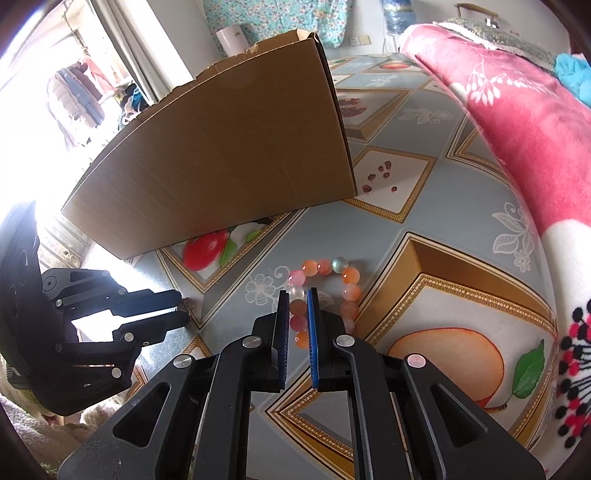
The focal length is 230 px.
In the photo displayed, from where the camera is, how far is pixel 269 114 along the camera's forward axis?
0.337 ft

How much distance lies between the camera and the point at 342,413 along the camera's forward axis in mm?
88

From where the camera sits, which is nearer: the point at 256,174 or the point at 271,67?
the point at 271,67

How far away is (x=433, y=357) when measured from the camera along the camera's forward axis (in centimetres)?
8.4

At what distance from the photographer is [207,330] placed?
13.9cm

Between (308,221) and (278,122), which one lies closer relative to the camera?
(278,122)

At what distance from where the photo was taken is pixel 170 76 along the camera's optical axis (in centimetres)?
119.1

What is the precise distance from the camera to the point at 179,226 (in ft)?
0.59

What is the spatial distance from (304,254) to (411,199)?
0.08m

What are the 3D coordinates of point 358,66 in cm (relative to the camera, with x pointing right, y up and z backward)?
(11.1, 34.4, -33.4)

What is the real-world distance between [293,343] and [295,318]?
1.5cm

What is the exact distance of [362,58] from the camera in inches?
14.64

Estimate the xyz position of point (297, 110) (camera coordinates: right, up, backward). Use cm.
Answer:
(-0.2, 6.7, -10.2)

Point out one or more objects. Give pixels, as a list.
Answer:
- pink blanket (517,122)
- bead bracelet (325,288)

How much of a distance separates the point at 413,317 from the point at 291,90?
0.13 meters

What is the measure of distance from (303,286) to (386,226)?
63mm

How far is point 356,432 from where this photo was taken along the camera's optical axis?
0.04 meters

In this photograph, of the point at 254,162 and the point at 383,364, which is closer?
the point at 383,364
